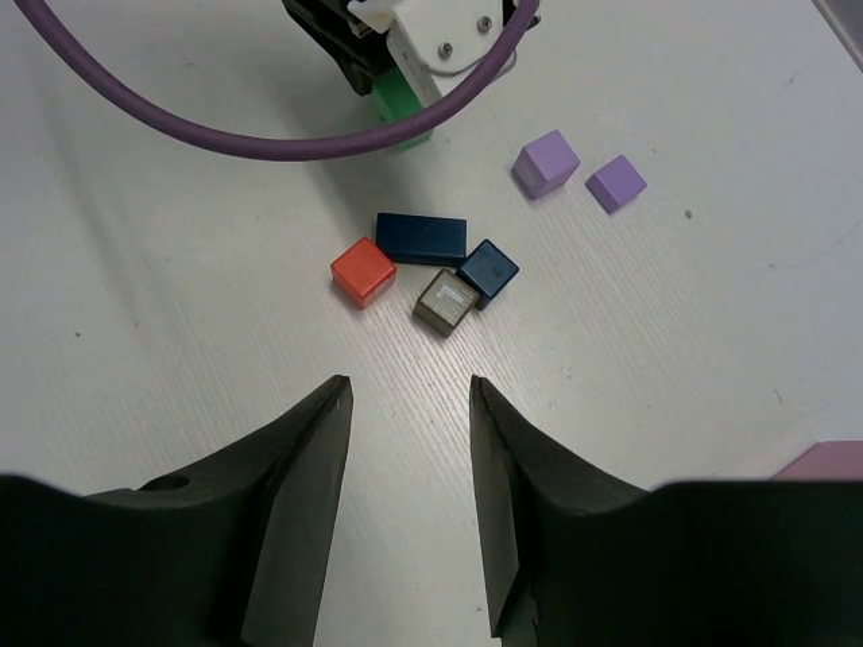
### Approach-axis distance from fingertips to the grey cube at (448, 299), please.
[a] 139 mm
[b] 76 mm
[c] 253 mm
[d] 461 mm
[a]

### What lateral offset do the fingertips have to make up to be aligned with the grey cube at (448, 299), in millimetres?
right 15 mm

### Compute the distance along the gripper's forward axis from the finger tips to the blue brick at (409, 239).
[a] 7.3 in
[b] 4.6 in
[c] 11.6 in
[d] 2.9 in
[a]

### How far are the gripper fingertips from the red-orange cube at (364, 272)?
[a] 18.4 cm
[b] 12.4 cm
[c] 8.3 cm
[a]

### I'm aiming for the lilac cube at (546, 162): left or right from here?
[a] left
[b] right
[b]

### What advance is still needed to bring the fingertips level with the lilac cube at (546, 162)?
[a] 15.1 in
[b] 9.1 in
[b]

